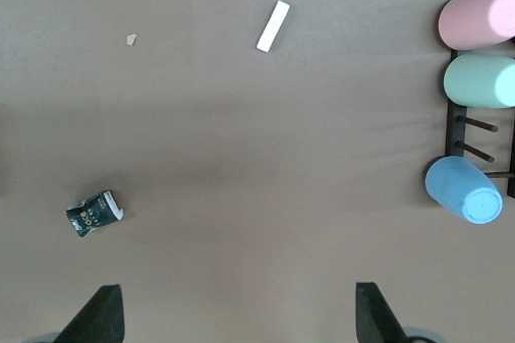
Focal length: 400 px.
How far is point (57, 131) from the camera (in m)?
0.618
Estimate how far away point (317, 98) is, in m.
0.603
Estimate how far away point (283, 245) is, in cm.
66.1
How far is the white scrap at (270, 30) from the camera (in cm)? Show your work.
True size ≈ 7.5 cm
Endpoints: (261, 50), (284, 3)
Apparent size = √((284 − 261)² + (50 − 3)²) = 52 px
Distance = focal length × true size ÷ apparent size = 400 × 7.5 ÷ 52 = 57.7 cm
